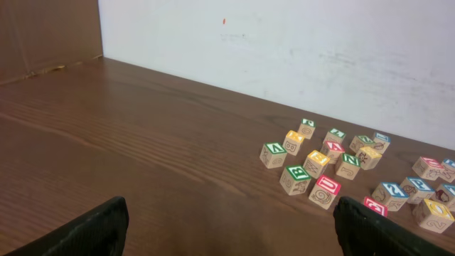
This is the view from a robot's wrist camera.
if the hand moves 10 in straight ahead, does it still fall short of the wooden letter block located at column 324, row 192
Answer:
no
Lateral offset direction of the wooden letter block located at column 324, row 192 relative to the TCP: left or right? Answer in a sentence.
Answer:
Measured against the claw, the wooden letter block located at column 324, row 192 lies right.
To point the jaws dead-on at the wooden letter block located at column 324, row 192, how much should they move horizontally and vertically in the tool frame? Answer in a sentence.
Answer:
The alignment correction needed for the wooden letter block located at column 324, row 192 in the gripper frame is 5.2 in right and 5.8 in down.
